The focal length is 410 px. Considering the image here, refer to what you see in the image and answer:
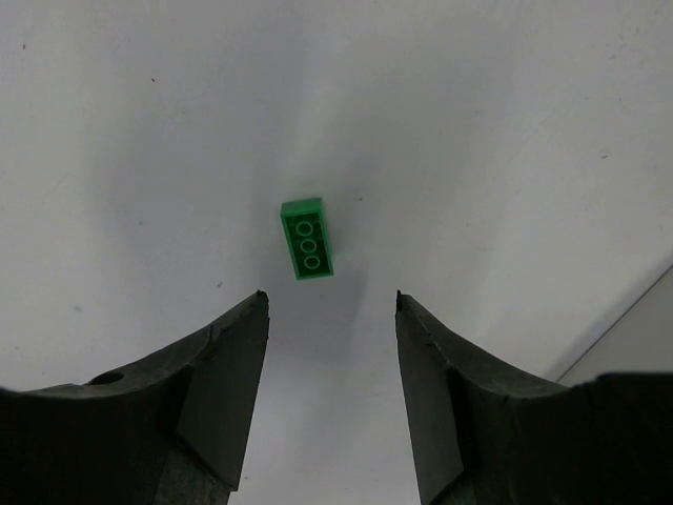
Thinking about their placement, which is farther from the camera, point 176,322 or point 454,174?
point 176,322

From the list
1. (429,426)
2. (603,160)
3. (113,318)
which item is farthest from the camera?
(113,318)

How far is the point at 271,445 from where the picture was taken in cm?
25.7

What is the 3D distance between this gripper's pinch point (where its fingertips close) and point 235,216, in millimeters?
54

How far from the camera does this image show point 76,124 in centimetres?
14.4

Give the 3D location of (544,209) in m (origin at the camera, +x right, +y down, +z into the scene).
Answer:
(0.083, -0.017, 0.172)

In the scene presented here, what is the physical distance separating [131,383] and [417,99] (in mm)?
123

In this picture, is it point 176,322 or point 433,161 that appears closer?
point 433,161

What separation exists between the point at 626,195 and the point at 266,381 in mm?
193

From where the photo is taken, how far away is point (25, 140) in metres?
0.147

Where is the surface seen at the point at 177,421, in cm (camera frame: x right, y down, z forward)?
(-2.9, 3.0, 7.1)

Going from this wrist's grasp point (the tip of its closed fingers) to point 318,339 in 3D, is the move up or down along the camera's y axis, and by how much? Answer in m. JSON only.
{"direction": "down", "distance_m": 0.026}

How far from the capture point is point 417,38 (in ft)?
0.439

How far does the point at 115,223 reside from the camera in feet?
0.547

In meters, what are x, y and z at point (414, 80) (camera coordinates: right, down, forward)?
(0.024, -0.058, 0.141)

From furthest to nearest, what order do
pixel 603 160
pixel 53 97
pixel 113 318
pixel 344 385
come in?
pixel 344 385 > pixel 113 318 > pixel 603 160 > pixel 53 97

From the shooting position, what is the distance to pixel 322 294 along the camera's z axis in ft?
0.629

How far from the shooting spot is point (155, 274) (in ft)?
0.596

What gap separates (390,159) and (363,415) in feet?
0.519

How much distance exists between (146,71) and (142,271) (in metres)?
0.085

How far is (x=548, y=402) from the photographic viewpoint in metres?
0.041

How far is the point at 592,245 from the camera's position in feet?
0.600

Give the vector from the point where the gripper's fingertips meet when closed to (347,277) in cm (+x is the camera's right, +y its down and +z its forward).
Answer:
(0.7, -0.6, 3.7)

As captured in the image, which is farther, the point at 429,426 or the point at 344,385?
the point at 344,385

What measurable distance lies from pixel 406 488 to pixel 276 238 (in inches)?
8.90

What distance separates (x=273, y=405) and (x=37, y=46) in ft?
0.641

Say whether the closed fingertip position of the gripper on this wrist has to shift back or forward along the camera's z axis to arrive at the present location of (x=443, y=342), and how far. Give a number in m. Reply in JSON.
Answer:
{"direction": "back", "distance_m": 0.054}
